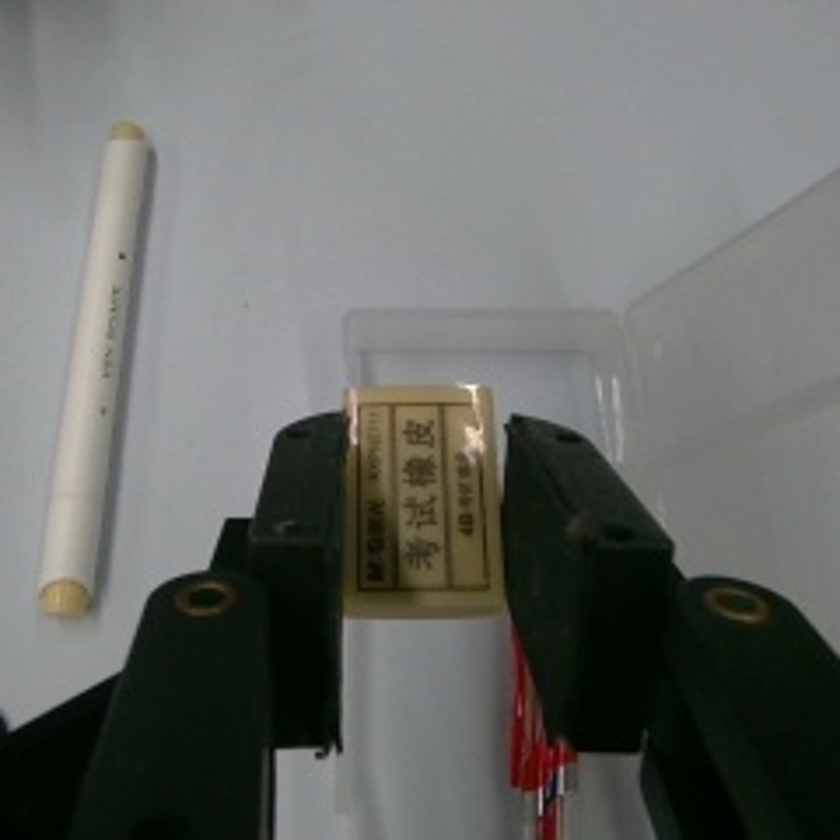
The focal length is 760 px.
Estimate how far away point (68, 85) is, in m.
0.25
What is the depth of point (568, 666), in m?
0.07
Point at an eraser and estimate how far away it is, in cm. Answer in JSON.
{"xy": [421, 502], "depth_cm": 8.5}
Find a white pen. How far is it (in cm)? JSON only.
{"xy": [96, 372], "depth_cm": 20.0}
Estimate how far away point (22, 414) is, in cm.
20.8
